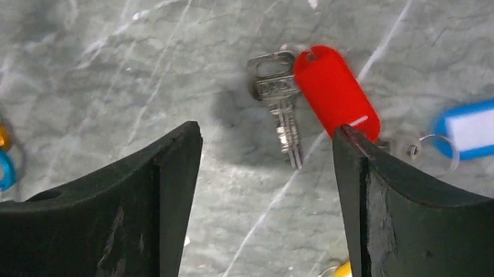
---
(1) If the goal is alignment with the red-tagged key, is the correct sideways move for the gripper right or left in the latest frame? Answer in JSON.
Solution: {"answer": "right"}
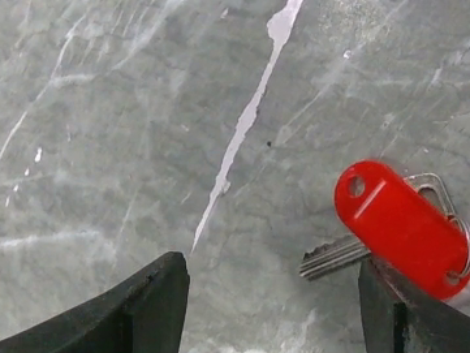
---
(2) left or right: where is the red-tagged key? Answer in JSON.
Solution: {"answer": "right"}
